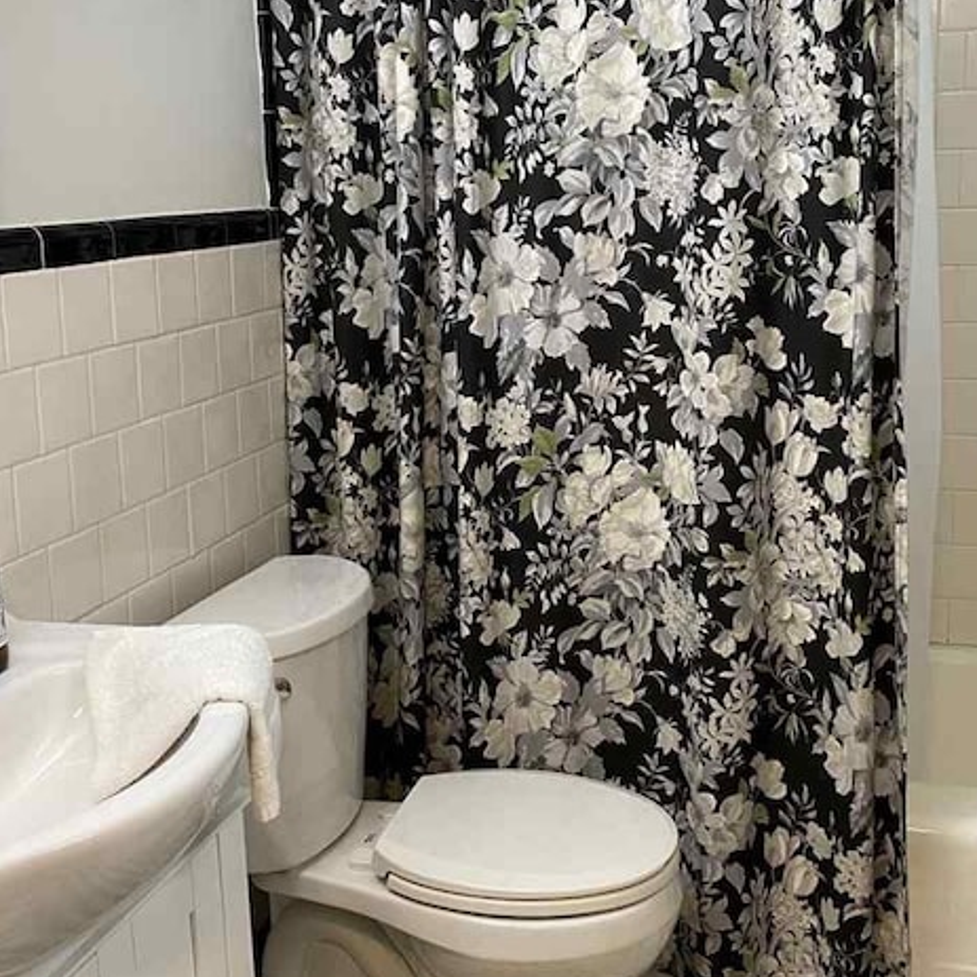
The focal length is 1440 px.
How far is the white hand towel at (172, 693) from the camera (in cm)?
151.4
